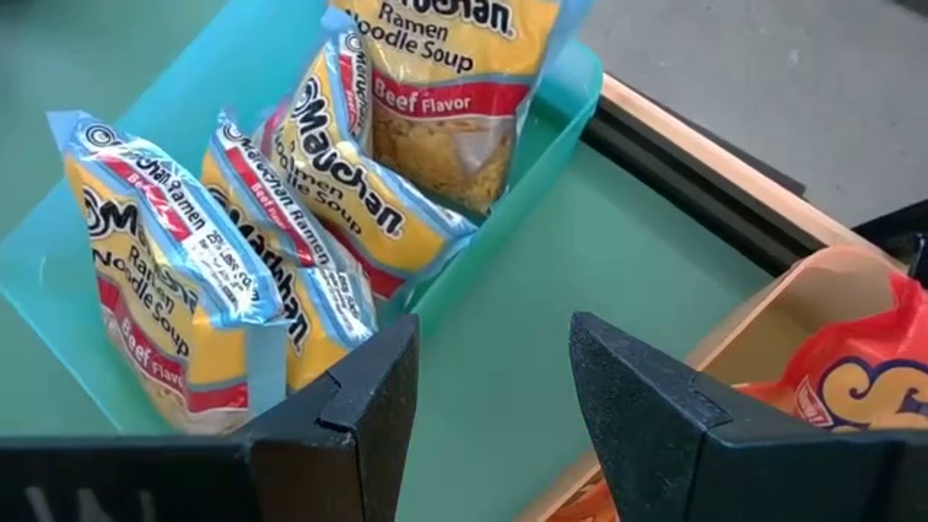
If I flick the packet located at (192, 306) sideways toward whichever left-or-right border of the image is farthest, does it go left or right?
right
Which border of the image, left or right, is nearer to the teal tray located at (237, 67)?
left
